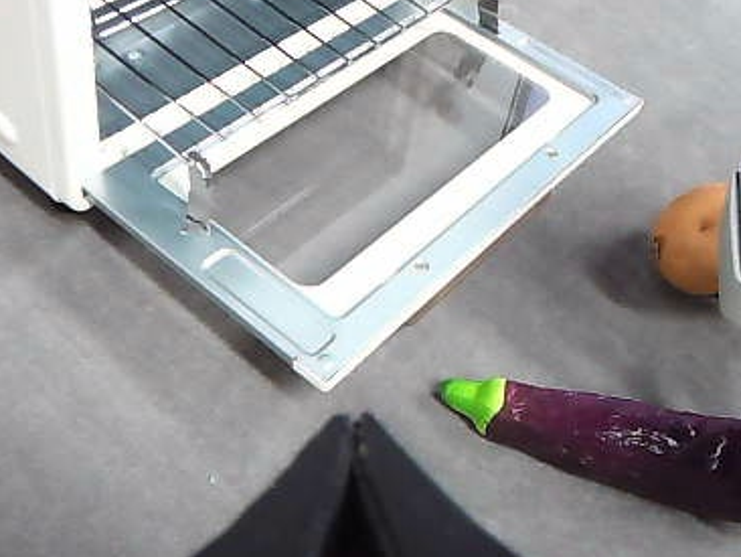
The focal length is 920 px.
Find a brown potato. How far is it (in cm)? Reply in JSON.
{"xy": [685, 233], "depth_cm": 49.5}
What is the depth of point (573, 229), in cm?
54.3
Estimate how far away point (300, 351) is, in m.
0.401
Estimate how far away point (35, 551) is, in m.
0.374
